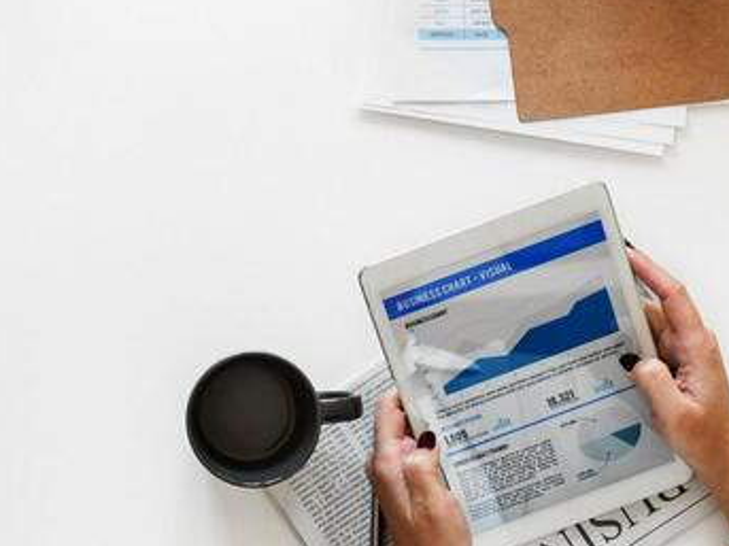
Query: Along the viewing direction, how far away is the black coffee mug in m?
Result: 1.136 metres
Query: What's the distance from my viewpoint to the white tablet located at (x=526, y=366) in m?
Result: 1.143 metres
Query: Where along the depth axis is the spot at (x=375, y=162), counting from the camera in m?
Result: 1.188 metres
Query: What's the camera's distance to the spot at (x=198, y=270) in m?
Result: 1.188 metres
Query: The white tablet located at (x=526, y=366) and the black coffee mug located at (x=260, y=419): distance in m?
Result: 0.171 metres
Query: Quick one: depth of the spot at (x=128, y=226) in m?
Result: 1.191 metres
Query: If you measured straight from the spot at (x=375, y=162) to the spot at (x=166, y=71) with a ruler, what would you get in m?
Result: 0.149 metres
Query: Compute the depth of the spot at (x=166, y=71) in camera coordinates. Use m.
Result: 1.198 metres
